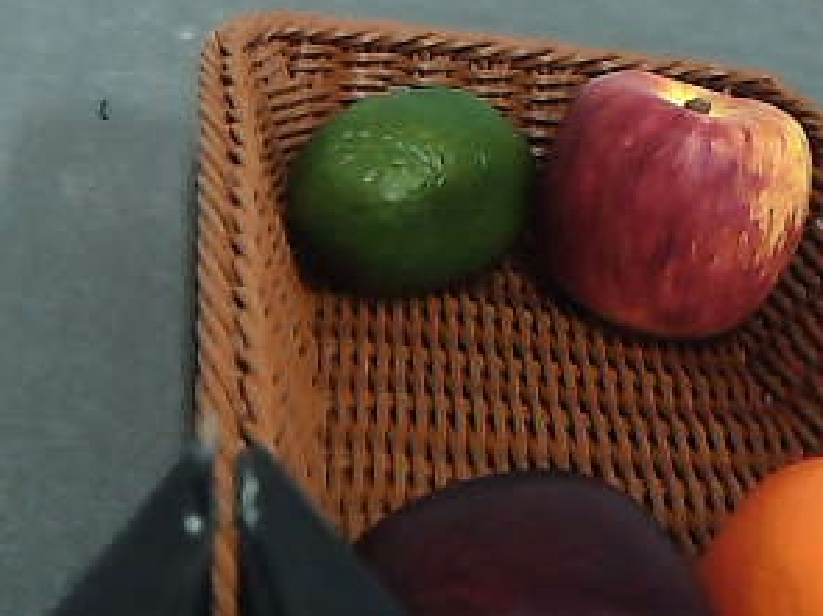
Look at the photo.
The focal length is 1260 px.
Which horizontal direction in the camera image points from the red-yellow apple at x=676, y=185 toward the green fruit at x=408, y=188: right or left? left
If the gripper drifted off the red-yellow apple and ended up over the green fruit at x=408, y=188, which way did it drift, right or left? left
